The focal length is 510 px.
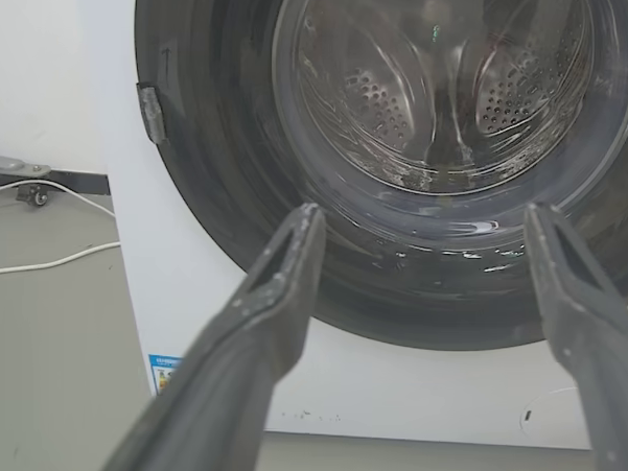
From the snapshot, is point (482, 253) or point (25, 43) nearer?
point (482, 253)

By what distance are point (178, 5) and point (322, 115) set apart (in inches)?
5.94

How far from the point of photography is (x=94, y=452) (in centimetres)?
73.6

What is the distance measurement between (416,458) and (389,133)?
445mm

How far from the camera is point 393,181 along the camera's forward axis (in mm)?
517

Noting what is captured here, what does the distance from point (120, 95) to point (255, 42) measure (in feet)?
0.443

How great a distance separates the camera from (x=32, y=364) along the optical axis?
887mm

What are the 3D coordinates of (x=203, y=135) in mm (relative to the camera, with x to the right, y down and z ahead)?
(-92, -87, 467)

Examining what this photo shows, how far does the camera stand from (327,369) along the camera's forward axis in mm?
639

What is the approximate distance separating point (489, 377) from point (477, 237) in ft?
0.689

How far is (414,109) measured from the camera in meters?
0.484

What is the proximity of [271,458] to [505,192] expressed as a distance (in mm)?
463

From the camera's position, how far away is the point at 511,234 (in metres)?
0.469

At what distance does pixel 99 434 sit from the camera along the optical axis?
76.4 centimetres

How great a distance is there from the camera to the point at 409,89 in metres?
0.476

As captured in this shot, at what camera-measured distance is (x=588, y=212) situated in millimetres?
430

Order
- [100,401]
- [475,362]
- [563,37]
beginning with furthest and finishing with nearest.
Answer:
[100,401]
[475,362]
[563,37]

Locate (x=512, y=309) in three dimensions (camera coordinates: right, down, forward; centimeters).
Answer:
(19.0, 7.4, 47.9)

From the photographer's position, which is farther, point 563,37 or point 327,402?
point 327,402

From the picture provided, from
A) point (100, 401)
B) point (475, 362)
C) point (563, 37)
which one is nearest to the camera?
point (563, 37)

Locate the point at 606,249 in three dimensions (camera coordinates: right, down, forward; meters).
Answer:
(0.263, 0.015, 0.427)

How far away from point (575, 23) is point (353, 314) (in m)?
0.345

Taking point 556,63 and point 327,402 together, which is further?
point 327,402
